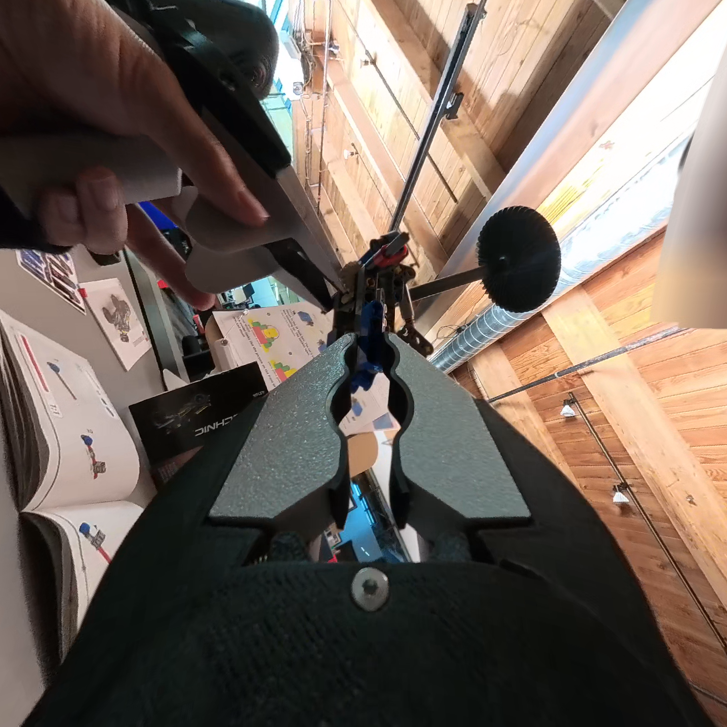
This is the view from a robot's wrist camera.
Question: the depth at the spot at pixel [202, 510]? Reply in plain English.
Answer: The range from the camera to the spot at pixel [202, 510] is 2.6 in.

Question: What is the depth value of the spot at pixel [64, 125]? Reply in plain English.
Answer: Judging by eye, the spot at pixel [64, 125] is 5.1 in from the camera.

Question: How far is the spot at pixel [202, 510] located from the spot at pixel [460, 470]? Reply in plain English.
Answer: Measured point to point, the spot at pixel [202, 510] and the spot at pixel [460, 470] are 2.2 in apart.

